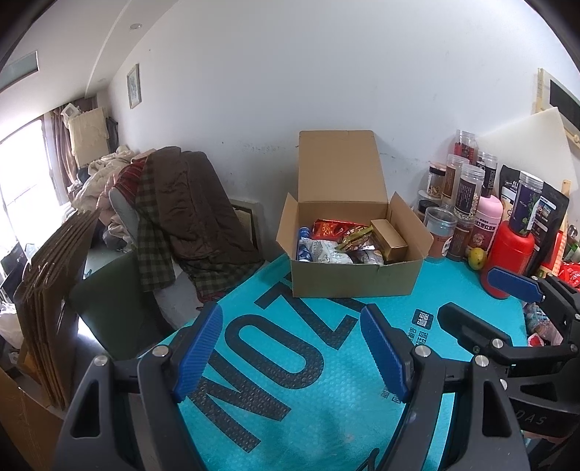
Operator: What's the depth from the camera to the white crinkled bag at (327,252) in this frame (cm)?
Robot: Around 43.2 cm.
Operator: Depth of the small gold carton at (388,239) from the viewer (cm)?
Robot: Around 42.4 cm.
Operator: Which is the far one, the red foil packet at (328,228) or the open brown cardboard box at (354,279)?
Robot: The red foil packet.
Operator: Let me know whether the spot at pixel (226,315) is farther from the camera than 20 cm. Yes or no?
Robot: Yes.
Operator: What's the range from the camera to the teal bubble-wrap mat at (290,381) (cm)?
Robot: Around 26.2 cm.
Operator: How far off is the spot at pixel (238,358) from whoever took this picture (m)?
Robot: Around 0.294 m.
